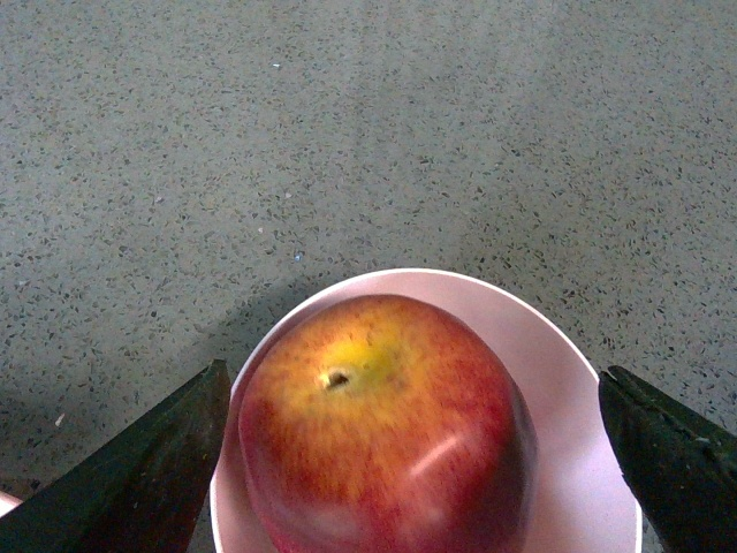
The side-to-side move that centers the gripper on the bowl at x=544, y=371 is 4 centimeters right.
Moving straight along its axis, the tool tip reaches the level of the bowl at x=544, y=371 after 2 centimeters.
